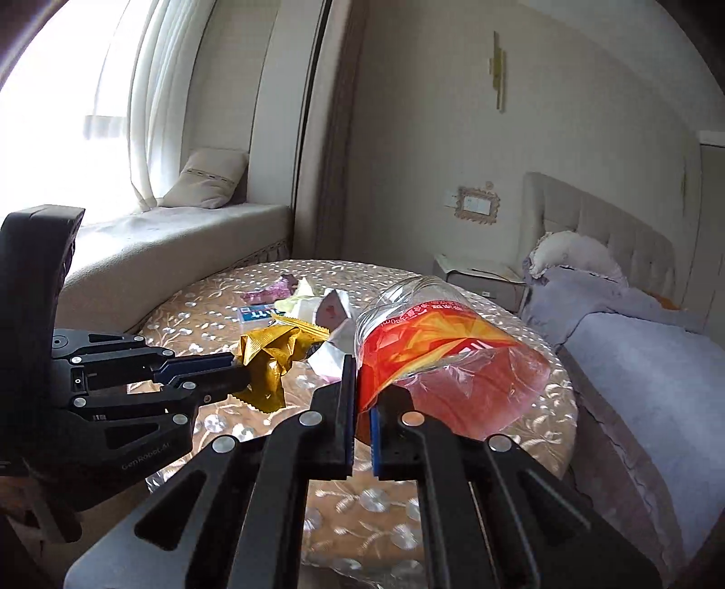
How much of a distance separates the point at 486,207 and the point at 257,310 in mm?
1527

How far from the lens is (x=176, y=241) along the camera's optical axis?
1.637 feet

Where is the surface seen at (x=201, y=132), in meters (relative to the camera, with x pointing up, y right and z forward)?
(0.898, -0.868, 1.127)

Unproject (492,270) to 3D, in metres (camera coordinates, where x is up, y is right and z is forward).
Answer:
(0.147, 0.707, 1.396)

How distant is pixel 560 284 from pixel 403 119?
47.90 inches

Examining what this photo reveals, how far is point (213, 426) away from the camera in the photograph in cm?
23.5

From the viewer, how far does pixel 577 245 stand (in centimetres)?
121.7

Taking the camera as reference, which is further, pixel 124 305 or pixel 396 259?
pixel 396 259

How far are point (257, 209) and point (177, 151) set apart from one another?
0.74m

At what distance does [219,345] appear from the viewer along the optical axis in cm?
36.7

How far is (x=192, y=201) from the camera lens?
39.82 inches

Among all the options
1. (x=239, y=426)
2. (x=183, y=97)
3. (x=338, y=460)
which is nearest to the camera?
(x=338, y=460)

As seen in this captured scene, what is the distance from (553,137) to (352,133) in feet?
4.24

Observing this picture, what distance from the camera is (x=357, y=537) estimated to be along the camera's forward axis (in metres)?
0.15

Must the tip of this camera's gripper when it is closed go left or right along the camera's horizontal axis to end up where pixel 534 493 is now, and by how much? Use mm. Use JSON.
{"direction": "right", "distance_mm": 41}

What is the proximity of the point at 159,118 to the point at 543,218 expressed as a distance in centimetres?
217.7

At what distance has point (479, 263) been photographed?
1.51m

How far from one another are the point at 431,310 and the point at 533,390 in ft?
0.20

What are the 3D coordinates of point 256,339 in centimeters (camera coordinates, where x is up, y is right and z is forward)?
(-2.7, -7.0, 17.3)

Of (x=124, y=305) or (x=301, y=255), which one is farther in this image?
(x=301, y=255)

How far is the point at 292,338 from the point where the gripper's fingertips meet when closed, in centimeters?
6.7

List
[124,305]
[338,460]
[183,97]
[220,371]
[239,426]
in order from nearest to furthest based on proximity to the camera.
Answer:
[338,460], [220,371], [239,426], [124,305], [183,97]

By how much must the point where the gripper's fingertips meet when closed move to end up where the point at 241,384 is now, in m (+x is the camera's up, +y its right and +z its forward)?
(-0.017, -0.076, 0.027)

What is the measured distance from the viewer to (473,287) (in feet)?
4.29

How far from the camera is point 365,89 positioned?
4.202 feet

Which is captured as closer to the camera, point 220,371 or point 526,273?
point 220,371

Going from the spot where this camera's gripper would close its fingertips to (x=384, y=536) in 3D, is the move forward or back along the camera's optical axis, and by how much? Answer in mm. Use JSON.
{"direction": "forward", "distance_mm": 27}
